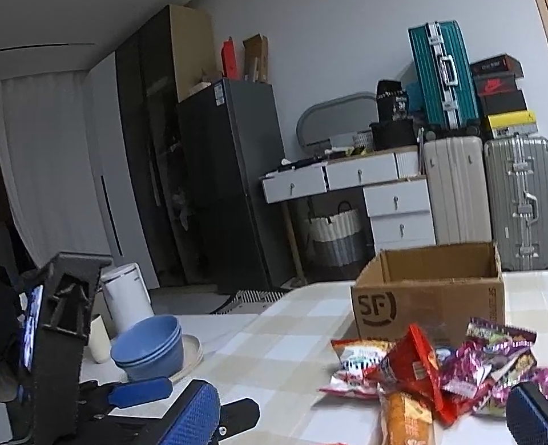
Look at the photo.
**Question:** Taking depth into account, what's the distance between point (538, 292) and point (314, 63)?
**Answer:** 2.40 m

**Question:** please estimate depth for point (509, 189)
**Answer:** 1.52 m

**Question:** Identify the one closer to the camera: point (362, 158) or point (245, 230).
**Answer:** Point (362, 158)

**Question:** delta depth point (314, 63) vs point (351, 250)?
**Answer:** 0.34 m

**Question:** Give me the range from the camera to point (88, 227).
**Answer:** 3.33 m

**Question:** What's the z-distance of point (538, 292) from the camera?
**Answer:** 0.47 m

